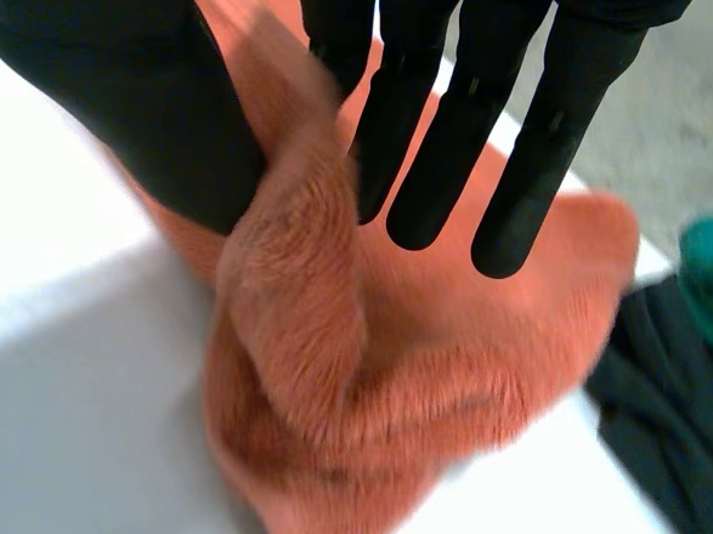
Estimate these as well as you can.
which one closer to camera, the spot at x=644, y=300 or the spot at x=21, y=182? Answer in a sentence.
=> Checking the spot at x=644, y=300 against the spot at x=21, y=182, the one with less depth is the spot at x=21, y=182.
If you measured straight from the spot at x=21, y=182 to the spot at x=75, y=316 with a ruler, what would you get? Answer in meters. Answer in a sentence.
=> distance from the spot at x=21, y=182 to the spot at x=75, y=316 is roughly 0.047 m
How far is the spot at x=44, y=307 located from the spot at x=182, y=438? Answer in meters. Reply in plain English.
=> Straight-line distance, the spot at x=44, y=307 to the spot at x=182, y=438: 0.051 m.
